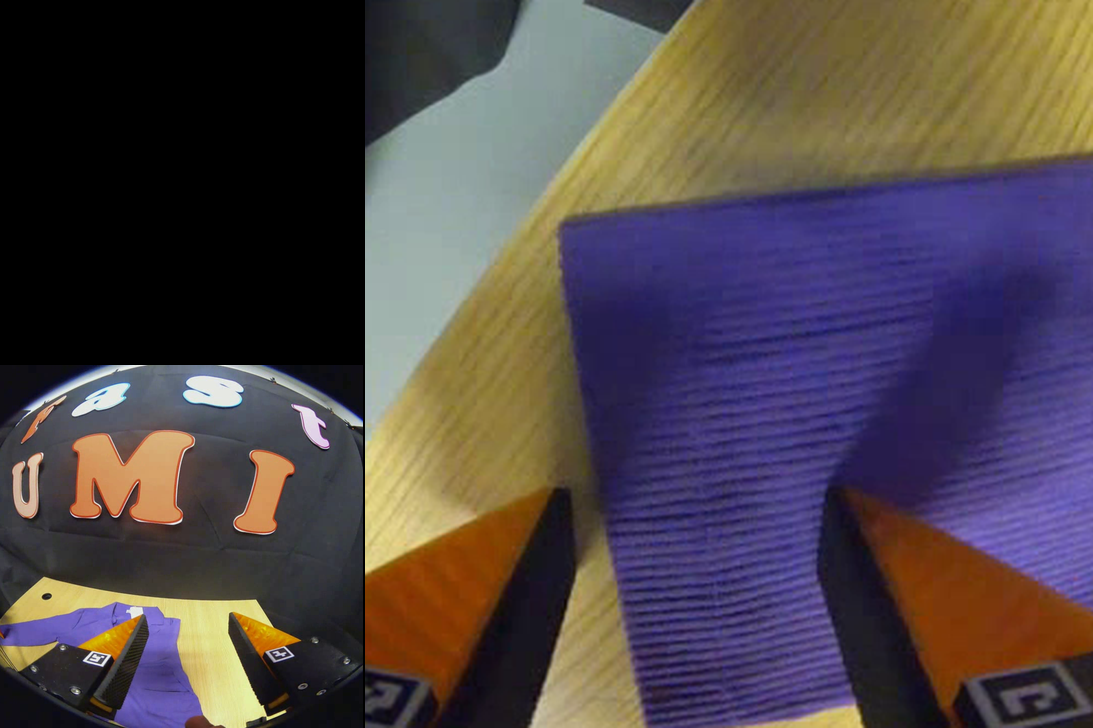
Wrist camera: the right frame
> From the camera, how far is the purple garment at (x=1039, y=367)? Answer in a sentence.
Measured from the camera, the purple garment at (x=1039, y=367) is 5.1 in away.
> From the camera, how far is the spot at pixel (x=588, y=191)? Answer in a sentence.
Measured from the camera, the spot at pixel (x=588, y=191) is 4.5 in away.
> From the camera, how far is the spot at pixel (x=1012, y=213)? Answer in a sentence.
Measured from the camera, the spot at pixel (x=1012, y=213) is 4.8 in away.
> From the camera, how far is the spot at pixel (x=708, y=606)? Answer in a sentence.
Measured from the camera, the spot at pixel (x=708, y=606) is 5.3 in away.
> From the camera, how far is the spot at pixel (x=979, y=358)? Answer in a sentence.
Measured from the camera, the spot at pixel (x=979, y=358) is 5.0 in away.
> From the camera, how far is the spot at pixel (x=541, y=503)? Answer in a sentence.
Measured from the camera, the spot at pixel (x=541, y=503) is 4.9 in away.
